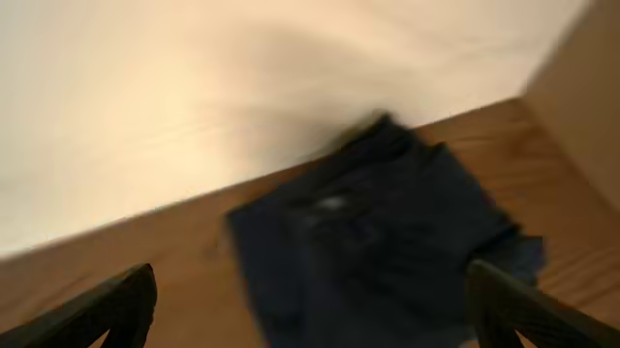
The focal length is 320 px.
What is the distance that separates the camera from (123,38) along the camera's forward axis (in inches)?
9.55

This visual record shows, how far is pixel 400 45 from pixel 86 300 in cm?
36.3

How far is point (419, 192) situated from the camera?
14.95 inches

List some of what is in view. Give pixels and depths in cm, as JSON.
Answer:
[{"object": "pale wall", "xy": [242, 87], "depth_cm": 32.4}]

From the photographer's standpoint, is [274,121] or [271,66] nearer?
[271,66]

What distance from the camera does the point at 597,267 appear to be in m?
0.39

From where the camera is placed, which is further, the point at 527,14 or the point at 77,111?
the point at 527,14

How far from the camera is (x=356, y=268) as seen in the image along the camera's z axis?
349 millimetres

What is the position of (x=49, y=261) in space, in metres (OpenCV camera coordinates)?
(-0.366, 0.127, 0.442)

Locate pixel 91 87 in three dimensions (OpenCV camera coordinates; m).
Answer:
(-0.185, -0.073, 0.268)

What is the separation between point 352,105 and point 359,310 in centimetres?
24.7

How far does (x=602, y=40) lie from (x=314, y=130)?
14.62 inches

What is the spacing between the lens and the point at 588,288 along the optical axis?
379mm

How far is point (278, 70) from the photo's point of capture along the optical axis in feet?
1.05

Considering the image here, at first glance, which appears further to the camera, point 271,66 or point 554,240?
point 554,240

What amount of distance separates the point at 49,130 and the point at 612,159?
0.65 metres

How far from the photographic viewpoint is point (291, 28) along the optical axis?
28.8cm

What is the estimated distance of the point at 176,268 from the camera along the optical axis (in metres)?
0.43
